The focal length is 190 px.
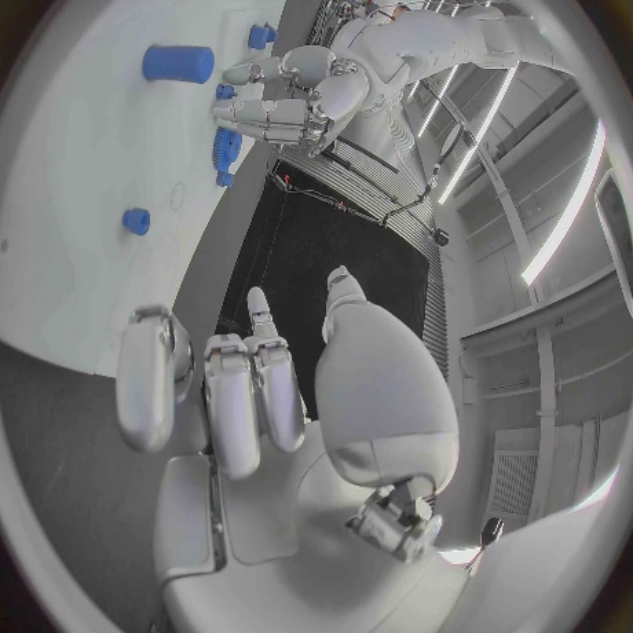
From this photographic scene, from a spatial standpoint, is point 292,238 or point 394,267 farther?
point 394,267

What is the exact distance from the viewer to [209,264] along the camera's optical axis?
0.314m

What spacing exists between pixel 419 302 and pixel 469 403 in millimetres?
1263

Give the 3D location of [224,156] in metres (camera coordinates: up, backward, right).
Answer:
(0.165, -0.187, -0.117)

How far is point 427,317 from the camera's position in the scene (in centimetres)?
151.3

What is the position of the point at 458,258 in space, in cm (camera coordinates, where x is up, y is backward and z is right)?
(62.9, -203.3, 192.8)

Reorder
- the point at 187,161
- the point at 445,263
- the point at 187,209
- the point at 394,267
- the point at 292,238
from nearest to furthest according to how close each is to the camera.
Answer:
1. the point at 187,161
2. the point at 187,209
3. the point at 292,238
4. the point at 394,267
5. the point at 445,263

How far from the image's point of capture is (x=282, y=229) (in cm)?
96.7

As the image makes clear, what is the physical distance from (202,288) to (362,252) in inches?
39.71

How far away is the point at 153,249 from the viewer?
12.4cm

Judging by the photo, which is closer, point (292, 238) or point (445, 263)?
point (292, 238)

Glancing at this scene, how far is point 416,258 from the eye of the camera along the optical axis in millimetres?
1338

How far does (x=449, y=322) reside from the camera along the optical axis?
1.673m

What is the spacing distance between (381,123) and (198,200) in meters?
0.891

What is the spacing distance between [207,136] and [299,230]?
885 millimetres

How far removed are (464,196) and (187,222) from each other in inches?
135.59

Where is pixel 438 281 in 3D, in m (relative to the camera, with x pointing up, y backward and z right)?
(0.294, -1.703, 1.286)

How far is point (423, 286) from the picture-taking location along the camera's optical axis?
1.348 m

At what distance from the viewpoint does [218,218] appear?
0.281 meters

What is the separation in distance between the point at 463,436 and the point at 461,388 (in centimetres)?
41.6

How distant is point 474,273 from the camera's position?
82.40 inches

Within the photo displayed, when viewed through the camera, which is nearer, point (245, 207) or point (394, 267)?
point (245, 207)

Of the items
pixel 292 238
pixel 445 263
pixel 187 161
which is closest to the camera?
pixel 187 161
